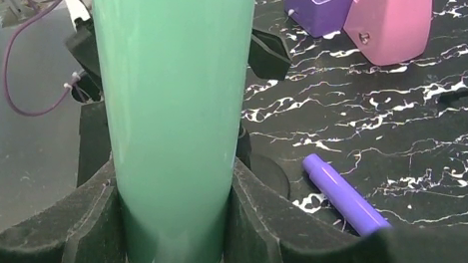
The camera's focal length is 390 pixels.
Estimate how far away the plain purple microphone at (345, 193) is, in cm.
46.8
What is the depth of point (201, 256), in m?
0.110
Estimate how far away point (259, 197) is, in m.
0.097
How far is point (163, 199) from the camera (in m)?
0.096
